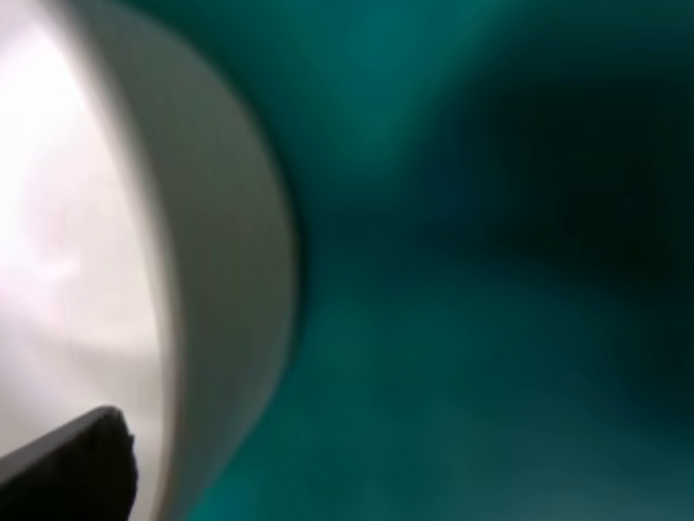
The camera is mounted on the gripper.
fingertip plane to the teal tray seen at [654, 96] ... 1 inch
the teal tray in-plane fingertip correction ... Right 1 inch / up 2 inches
